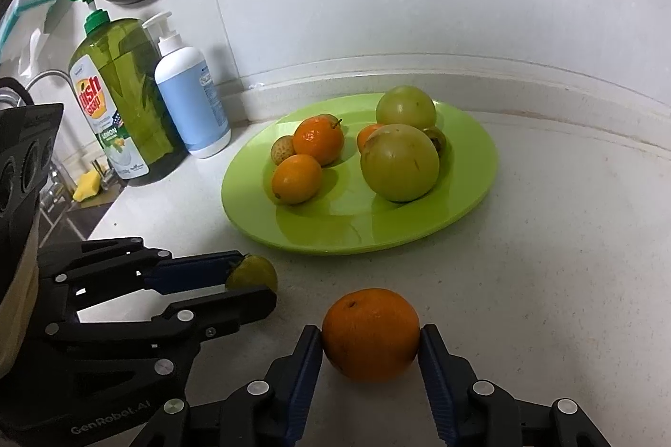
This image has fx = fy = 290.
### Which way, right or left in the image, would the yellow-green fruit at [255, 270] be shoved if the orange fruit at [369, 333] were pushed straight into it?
left

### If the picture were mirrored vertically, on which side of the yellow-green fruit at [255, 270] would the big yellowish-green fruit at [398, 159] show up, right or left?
right

